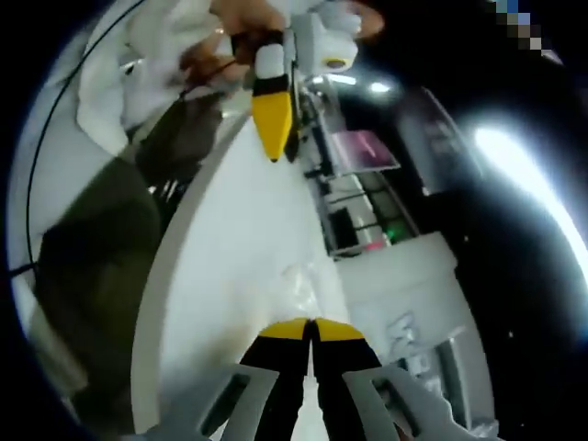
Could you work out the distance between point x=420, y=270 and point x=364, y=197, in cm? -> 238.3 cm
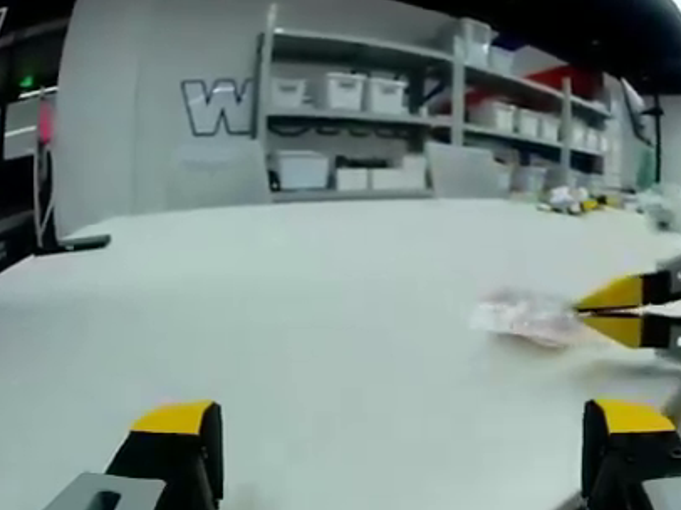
Could you work out the distance between point x=301, y=39 and point x=542, y=234, in cm? -> 217.7 cm
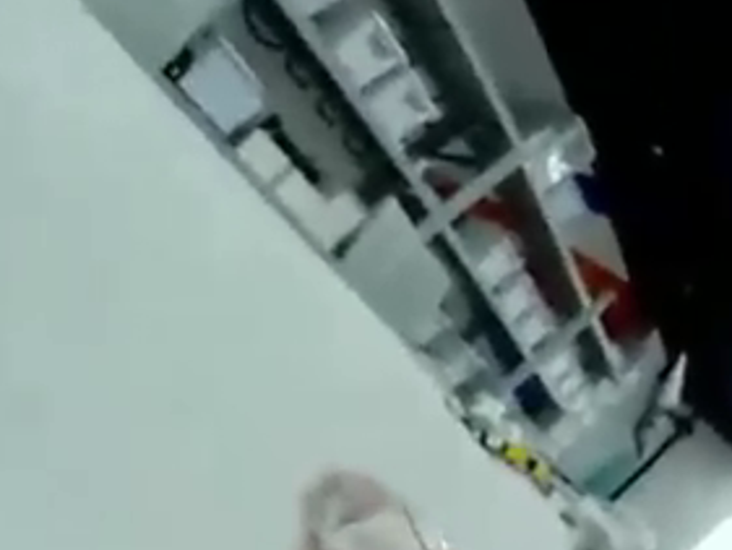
Could you work out the distance between point x=407, y=259 and point x=131, y=327, in cm? -> 145.8 cm
